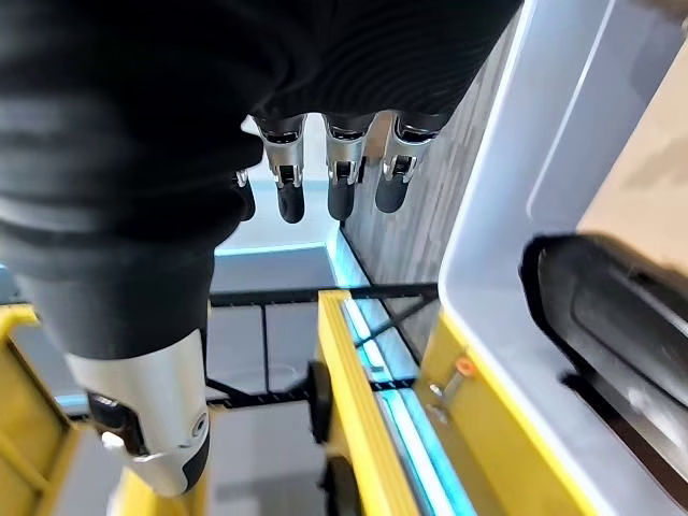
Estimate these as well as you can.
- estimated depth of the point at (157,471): 8 cm
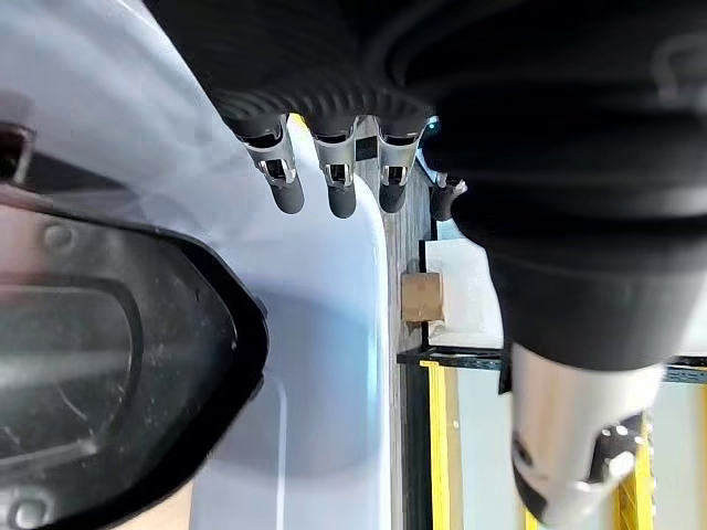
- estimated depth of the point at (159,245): 15 cm
